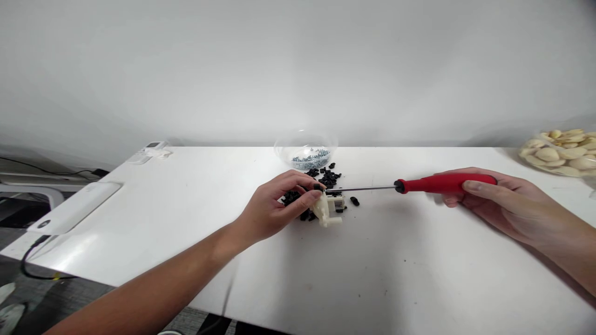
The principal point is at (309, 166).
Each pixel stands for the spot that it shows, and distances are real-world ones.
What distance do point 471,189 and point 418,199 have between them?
0.10 metres

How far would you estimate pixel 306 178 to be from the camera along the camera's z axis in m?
0.21

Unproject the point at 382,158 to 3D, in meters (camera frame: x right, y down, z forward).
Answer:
(0.163, -0.023, 0.329)

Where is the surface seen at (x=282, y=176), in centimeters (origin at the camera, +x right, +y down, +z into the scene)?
(-4.1, 2.1, 21.8)

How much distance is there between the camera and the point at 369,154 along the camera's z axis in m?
0.34

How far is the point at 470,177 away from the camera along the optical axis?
19.0 centimetres

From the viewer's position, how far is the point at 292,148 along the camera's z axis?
391mm

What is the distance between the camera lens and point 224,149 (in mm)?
431

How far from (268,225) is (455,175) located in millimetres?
260

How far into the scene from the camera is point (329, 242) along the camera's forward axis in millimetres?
229

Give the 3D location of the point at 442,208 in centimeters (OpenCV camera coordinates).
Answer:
(22.1, 9.3, 24.3)

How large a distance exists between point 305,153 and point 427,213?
0.28 m

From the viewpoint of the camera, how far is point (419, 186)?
19.1 centimetres

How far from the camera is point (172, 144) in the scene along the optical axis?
59.4 centimetres

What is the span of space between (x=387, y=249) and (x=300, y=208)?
156 millimetres

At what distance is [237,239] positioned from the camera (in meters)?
0.18
